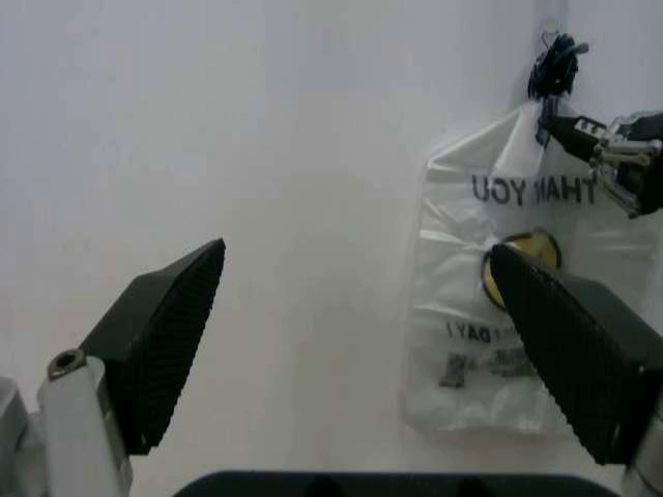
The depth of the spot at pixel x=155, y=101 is 443 millimetres.
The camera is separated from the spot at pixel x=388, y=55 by 434 millimetres.
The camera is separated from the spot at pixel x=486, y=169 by 443 millimetres.
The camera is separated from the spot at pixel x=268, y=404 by 525 millimetres.
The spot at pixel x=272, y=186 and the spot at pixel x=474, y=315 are 310 millimetres apart.
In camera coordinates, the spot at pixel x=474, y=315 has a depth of 466 millimetres.
